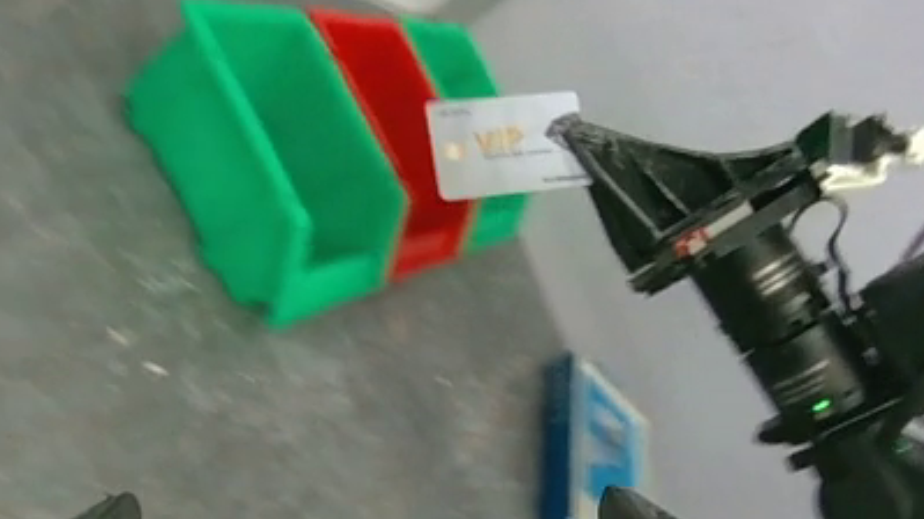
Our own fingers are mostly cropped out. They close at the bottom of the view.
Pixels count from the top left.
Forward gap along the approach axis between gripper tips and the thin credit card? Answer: Around 14.9 inches
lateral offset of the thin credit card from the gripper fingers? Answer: 2.8 inches right
